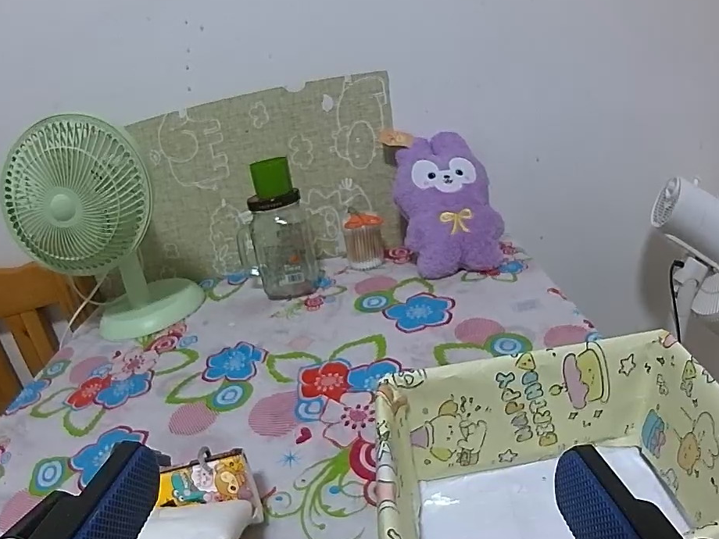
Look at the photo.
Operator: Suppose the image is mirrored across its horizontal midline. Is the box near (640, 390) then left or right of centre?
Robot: right
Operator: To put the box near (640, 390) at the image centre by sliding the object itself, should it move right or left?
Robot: left
